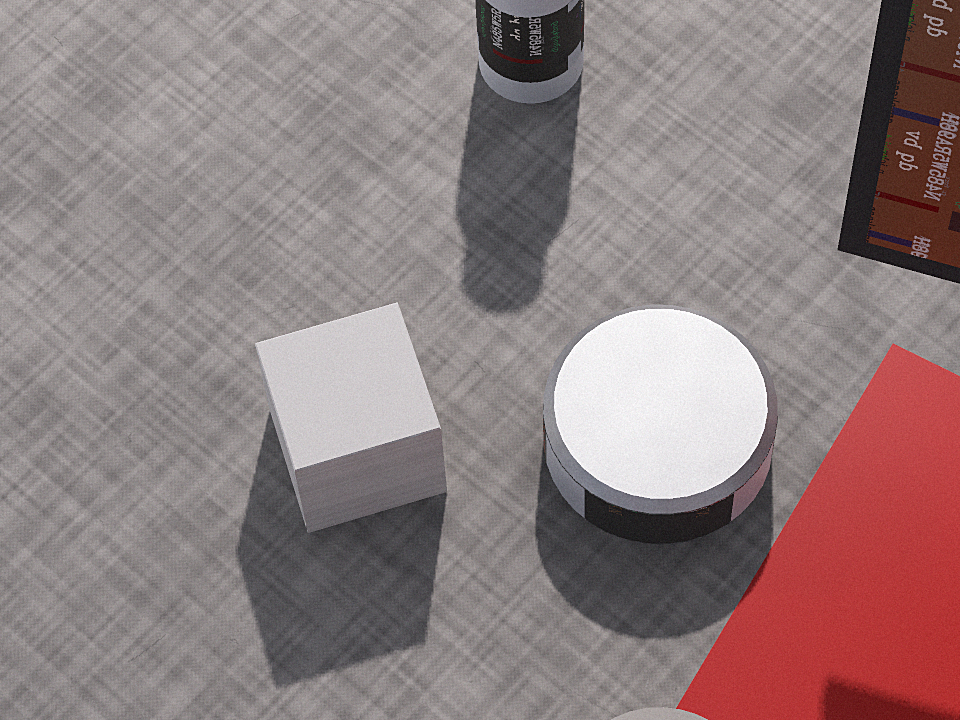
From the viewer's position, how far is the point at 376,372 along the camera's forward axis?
94.5cm

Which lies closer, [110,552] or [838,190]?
[110,552]

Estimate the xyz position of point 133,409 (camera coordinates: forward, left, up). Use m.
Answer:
(1.001, 0.131, -0.019)

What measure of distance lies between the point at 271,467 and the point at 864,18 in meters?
0.306

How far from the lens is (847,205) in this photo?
2.869 feet

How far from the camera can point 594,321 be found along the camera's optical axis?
97.7 centimetres

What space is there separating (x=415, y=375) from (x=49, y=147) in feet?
0.681

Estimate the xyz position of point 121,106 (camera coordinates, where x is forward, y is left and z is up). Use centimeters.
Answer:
(106.5, 14.4, 10.2)

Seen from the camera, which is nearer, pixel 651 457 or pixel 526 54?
pixel 651 457

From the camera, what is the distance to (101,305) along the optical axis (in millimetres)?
1022

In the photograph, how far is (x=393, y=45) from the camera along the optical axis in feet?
3.526

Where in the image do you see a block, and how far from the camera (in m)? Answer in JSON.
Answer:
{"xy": [353, 417], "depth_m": 0.936}

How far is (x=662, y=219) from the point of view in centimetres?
103.3

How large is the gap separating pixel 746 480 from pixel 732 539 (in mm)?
33

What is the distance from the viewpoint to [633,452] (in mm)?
947

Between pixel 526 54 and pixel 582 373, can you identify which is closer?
pixel 582 373

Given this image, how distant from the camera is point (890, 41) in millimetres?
789

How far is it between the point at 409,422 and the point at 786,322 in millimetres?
164
